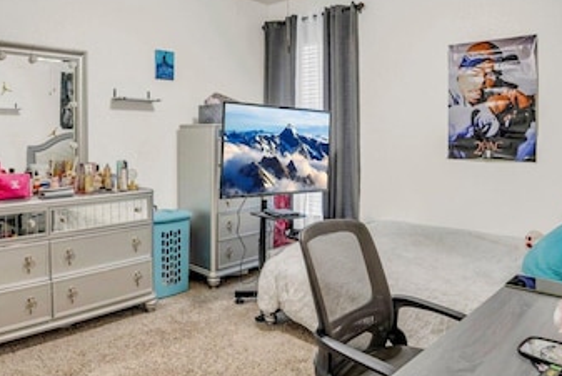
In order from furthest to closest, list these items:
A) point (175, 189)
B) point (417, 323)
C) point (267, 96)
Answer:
point (267, 96) > point (175, 189) > point (417, 323)

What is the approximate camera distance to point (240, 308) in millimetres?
3336

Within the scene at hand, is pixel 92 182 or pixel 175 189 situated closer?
pixel 92 182

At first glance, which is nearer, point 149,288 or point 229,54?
point 149,288

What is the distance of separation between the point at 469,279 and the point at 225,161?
171 cm

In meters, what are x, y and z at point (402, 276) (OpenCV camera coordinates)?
(0.63, 0.47, 2.58)

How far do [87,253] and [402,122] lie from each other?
2870 mm

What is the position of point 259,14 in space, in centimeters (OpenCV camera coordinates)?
(-27, -196, 466)

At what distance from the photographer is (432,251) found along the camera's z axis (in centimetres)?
308

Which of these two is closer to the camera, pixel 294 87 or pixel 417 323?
pixel 417 323

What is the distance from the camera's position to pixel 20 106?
2838mm

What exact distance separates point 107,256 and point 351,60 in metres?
2.80

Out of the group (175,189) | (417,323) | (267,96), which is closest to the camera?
(417,323)

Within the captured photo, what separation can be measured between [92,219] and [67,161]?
589 millimetres

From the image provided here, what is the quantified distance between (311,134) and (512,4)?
1.78m

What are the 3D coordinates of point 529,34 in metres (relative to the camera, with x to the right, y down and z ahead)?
(1.78, -1.16, 3.43)

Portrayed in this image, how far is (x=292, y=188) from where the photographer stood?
3.69 meters

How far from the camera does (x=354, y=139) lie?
13.8ft

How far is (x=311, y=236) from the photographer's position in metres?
1.60

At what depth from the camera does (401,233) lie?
11.5ft

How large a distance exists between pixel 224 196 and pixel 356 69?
1859 mm

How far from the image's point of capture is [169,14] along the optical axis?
3.76 m

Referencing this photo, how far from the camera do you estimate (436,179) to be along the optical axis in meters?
3.93
